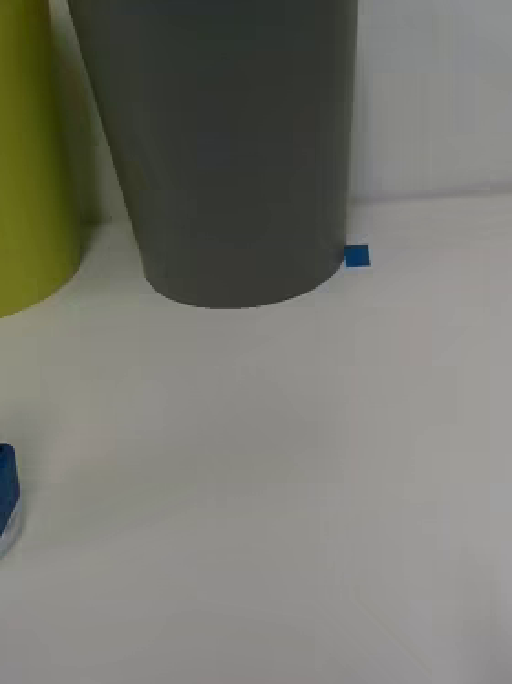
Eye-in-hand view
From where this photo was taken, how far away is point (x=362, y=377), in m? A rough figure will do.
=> The estimated depth of point (x=362, y=377) from the camera is 0.43 m.
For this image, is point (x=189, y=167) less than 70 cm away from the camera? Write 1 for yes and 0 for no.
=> 1
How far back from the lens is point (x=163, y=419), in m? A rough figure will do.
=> The distance from the camera to point (x=163, y=419) is 0.41 m.
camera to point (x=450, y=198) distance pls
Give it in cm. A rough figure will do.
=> Relative to the camera, point (x=450, y=198) sits at a depth of 64 cm.
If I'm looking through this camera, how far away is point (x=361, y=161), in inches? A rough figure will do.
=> Measured from the camera, point (x=361, y=161) is 25 in away.
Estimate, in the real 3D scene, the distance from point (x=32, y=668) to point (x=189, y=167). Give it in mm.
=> Straight-line distance, point (x=32, y=668) to point (x=189, y=167): 283 mm.
